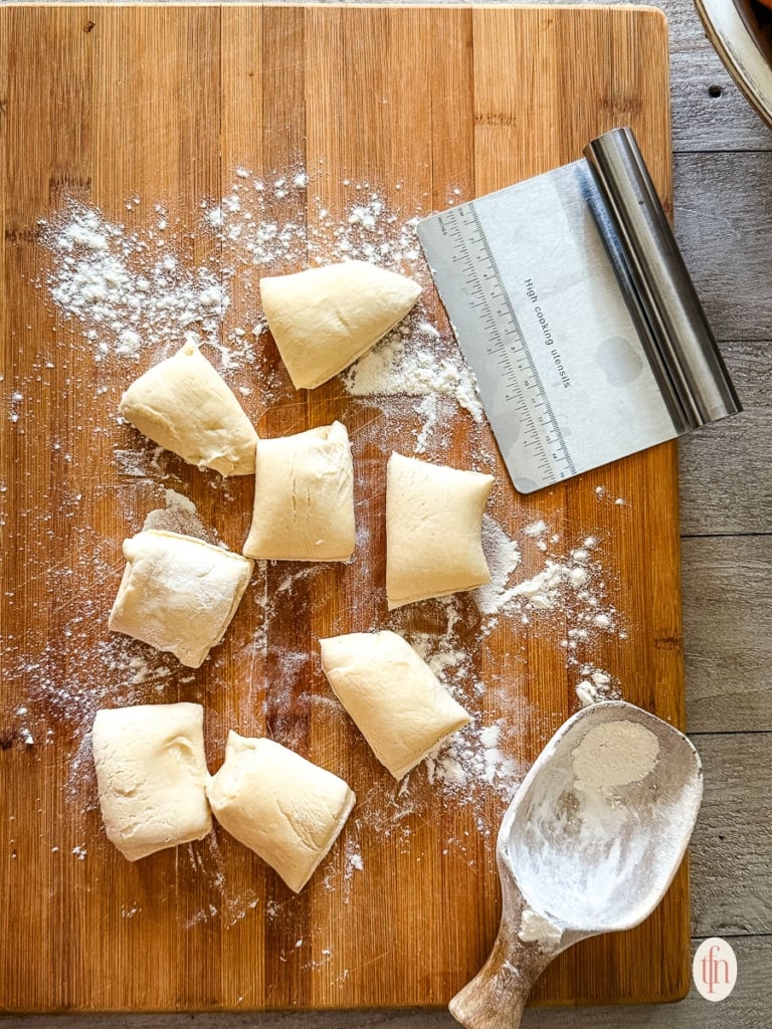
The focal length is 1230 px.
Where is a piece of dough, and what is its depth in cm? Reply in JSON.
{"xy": [333, 316], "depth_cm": 61.6}
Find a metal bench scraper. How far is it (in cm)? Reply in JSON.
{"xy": [579, 314], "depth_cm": 63.5}
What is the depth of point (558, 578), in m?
0.637
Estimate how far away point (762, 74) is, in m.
0.566
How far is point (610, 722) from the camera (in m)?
0.611
